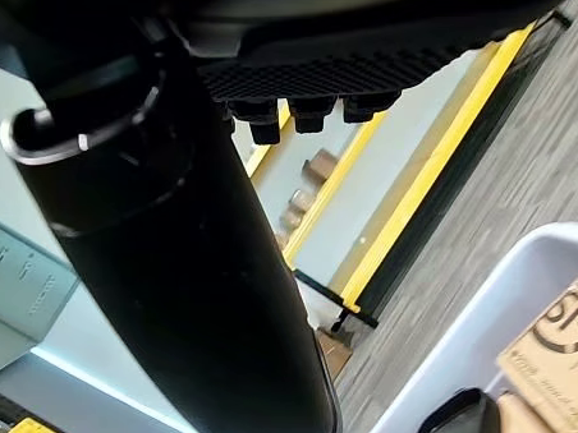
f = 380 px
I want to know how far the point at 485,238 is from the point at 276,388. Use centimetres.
149.1 cm.
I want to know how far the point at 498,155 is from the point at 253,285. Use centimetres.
181.7 cm.
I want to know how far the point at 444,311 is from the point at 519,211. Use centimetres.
41.0 cm.
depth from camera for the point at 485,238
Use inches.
54.8 in.
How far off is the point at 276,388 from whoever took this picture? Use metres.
0.071 m.
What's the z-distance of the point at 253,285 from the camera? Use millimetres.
61 mm.
